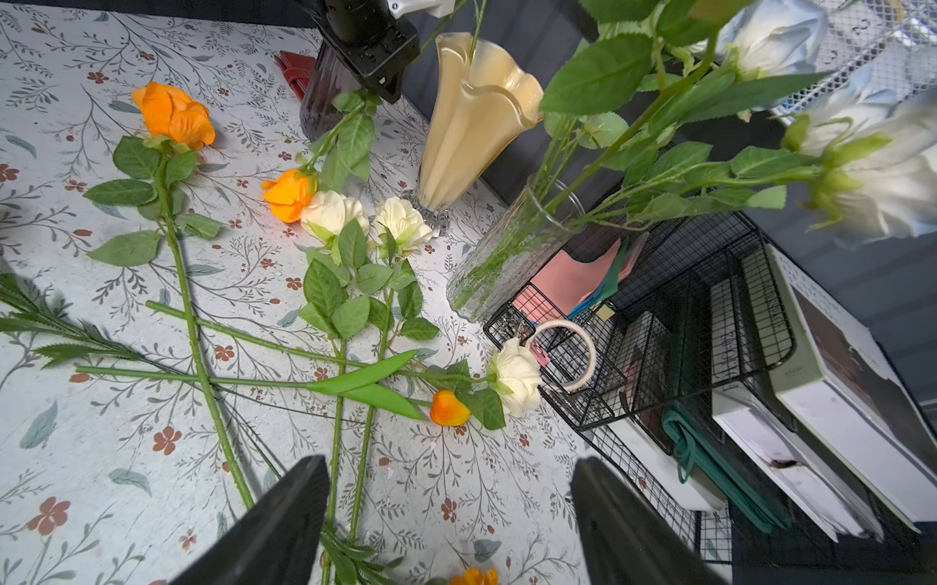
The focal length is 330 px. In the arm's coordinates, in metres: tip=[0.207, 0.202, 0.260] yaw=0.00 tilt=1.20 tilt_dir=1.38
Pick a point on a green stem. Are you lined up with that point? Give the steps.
Green stem: at (157, 179)
Where the gripper would land, going straight down: (316, 539)
Error right in the picture ≈ -0.238 m
Error up in the picture ≈ 0.272 m
Picture right, in the arm's axes = (cos(yaw), sin(yaw)) = (cos(0.00), sin(0.00)) = (1.000, 0.000)
Picture up, in the arm's axes = (-sin(yaw), cos(yaw)) = (0.000, 1.000)
Move = error right · picture right + error up · picture up = -0.238 · (1.000, 0.000) + 0.272 · (0.000, 1.000) = (-0.238, 0.272) m
New position = tip + move = (0.207, 0.202) + (-0.238, 0.272) = (-0.031, 0.474) m
Distance to move = √((-0.238)² + 0.272²) = 0.361 m
Lined up (within 0.02 m)? 0.361 ≥ 0.02, so no
